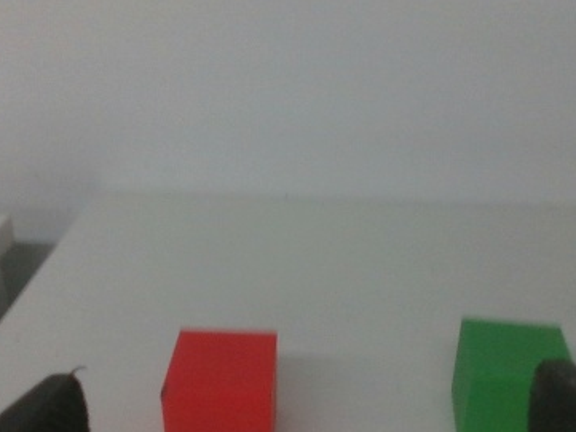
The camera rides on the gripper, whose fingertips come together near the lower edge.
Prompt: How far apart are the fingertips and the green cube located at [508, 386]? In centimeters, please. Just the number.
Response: 27.2

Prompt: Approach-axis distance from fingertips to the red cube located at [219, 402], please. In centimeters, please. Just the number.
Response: 19.4

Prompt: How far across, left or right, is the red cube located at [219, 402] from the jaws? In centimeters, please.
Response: left by 3.5

